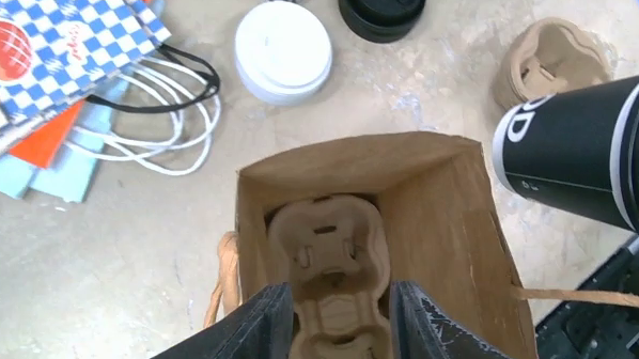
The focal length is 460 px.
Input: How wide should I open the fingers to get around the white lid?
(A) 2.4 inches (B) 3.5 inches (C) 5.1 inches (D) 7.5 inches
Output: B
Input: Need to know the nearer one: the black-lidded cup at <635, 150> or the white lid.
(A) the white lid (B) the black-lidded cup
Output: B
